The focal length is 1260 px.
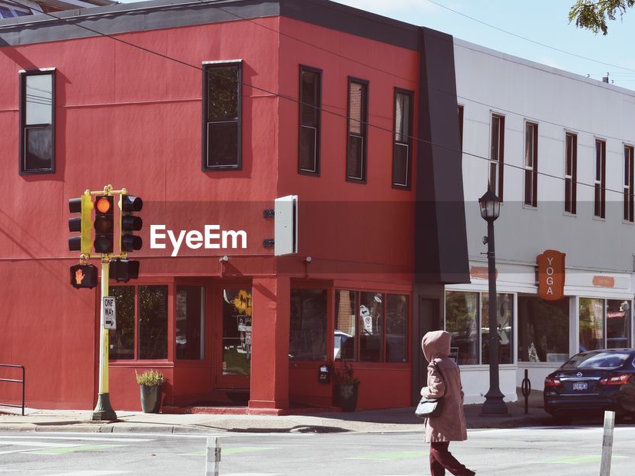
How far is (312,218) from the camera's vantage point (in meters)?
26.2

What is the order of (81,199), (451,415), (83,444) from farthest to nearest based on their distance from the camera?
(81,199) > (83,444) > (451,415)

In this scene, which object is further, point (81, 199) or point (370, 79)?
point (370, 79)

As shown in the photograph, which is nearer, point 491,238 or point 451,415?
point 451,415

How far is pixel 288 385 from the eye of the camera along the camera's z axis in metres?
25.9

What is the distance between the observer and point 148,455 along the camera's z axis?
17.6m

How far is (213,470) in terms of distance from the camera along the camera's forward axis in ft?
24.5

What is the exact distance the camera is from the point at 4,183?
1103 inches

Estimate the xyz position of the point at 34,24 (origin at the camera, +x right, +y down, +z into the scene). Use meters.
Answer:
(-6.28, -4.75, 27.87)

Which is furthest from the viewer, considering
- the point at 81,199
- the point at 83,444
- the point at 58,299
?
the point at 58,299

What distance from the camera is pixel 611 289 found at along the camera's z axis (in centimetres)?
3864

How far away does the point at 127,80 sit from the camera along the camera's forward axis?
2692 cm

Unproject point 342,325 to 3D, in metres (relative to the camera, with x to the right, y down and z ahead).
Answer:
(0.52, 1.87, 26.93)

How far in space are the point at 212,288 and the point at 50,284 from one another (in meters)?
3.64

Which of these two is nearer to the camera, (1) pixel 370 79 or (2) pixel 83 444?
(2) pixel 83 444

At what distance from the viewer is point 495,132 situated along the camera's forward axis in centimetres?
3302

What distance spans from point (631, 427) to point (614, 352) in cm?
189

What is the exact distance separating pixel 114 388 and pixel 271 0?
8.71m

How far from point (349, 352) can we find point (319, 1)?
24.5 feet

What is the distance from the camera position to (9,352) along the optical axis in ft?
91.2

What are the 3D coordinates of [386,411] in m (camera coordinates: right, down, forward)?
(1.47, 3.68, 26.91)

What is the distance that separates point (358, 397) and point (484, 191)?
25.5ft

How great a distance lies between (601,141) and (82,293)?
58.7ft
